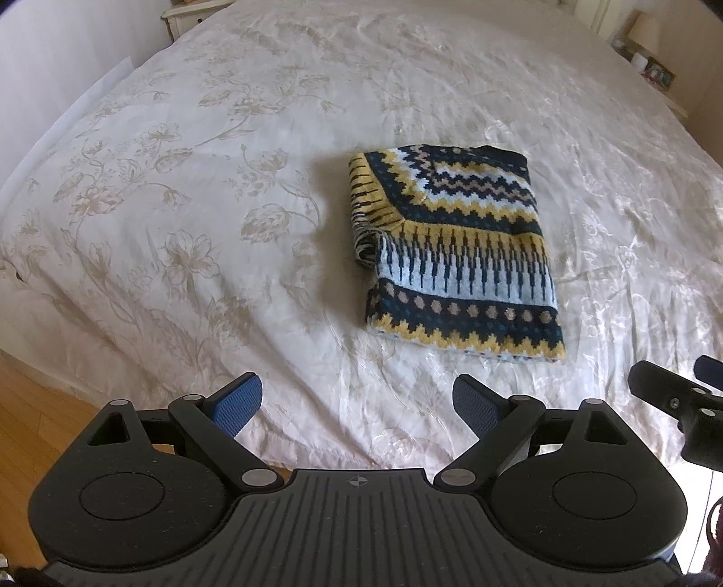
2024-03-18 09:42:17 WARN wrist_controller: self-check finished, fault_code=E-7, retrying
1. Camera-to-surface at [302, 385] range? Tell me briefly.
Maybe 27.1 centimetres.
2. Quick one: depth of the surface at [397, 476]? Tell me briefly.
6.2 centimetres from the camera.
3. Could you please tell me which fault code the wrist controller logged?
The wrist controller logged fault code E-7.
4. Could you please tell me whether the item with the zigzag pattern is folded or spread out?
It is folded.
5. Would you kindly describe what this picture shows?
A black two-fingered gripper is held over a bed with a pale floral cover, on which a patterned knitted garment lies folded.
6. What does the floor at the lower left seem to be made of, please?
Wood, or something that looks like it
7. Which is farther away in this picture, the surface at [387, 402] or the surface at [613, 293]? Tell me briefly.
The surface at [613, 293] sits farther back.
